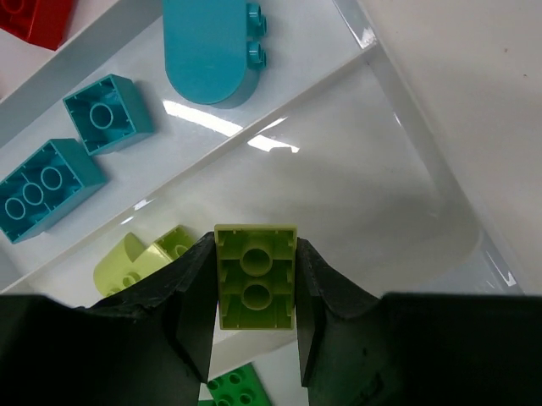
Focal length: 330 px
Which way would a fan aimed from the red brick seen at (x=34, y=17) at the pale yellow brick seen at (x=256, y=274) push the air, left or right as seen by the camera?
Right
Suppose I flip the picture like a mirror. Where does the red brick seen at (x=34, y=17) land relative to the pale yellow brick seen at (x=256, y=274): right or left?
Right
